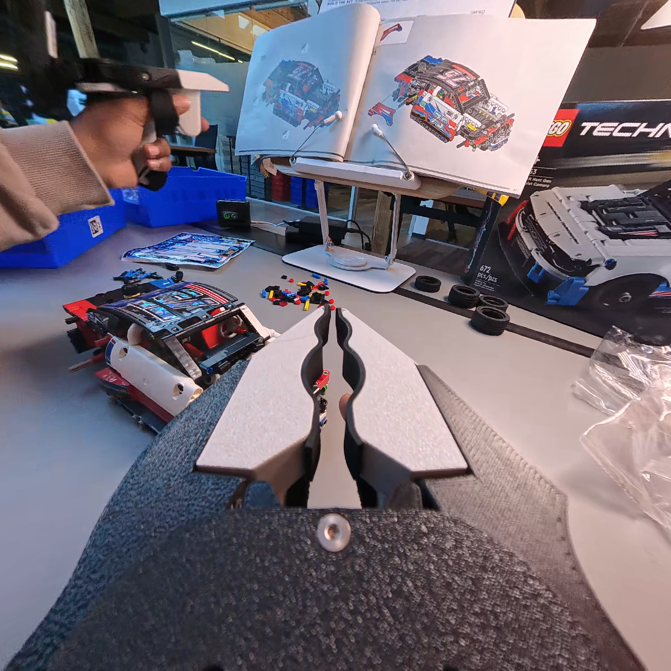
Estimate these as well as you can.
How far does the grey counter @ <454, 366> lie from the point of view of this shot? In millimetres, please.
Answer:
Close to 303 mm.
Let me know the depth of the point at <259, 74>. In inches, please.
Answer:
18.8 in or so.
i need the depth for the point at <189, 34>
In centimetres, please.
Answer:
I'd say 462.9 cm.
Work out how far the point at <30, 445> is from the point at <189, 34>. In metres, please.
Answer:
Looks like 7.059 m.
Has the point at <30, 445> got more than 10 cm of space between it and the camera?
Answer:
yes
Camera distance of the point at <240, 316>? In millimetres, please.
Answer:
Somewhere near 234 mm.
